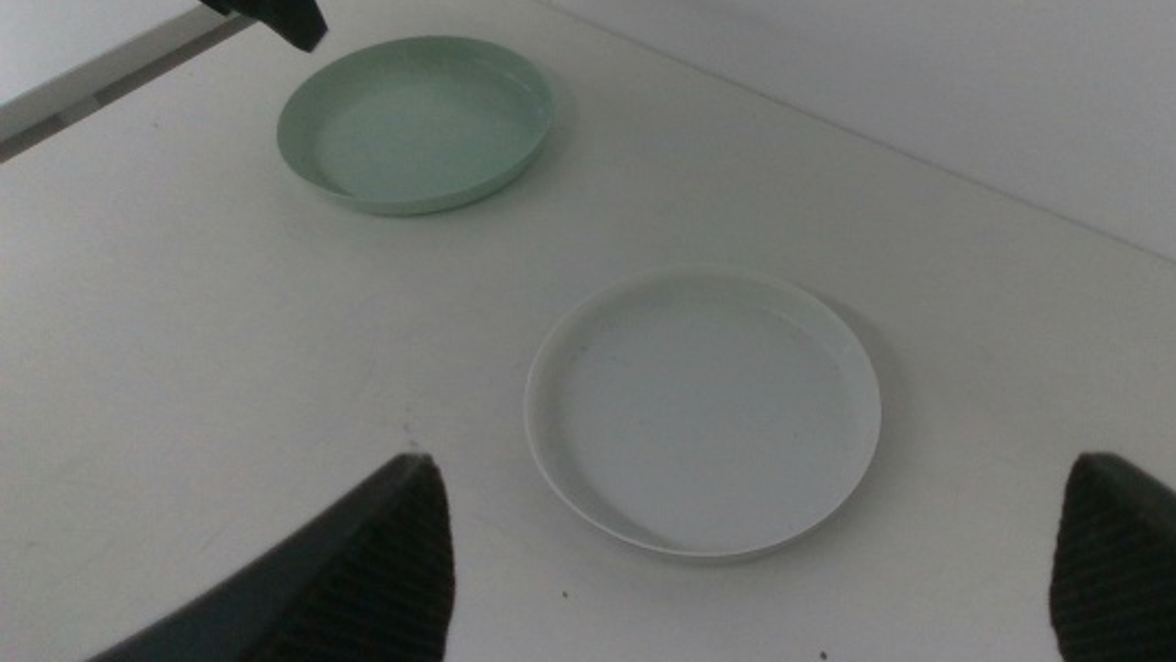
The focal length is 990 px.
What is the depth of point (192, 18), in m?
0.803
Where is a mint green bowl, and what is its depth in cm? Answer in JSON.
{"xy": [418, 122], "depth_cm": 70.0}
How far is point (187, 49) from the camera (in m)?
0.811
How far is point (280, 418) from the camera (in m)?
0.537
